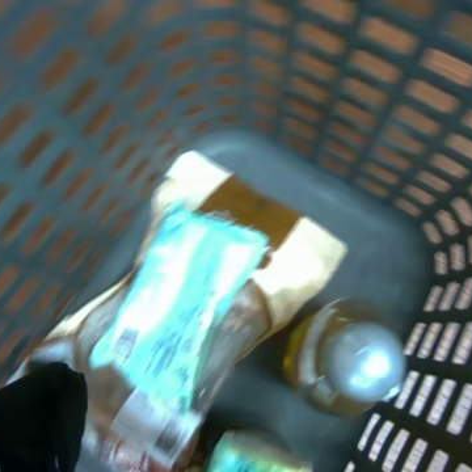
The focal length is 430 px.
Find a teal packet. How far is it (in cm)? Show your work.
Position in the image: (205, 253)
Opposite edges: (138, 387), (217, 218)
Size in pixels = sqrt((217 - 138)^2 + (387 - 218)^2) = 187 px
True size ≈ 12.4 cm
Distance = focal length * true size / size in pixels = 430 * 12.4 / 187 = 28.5 cm
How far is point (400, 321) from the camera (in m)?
0.335
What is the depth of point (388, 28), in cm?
20.8
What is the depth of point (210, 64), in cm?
28.6
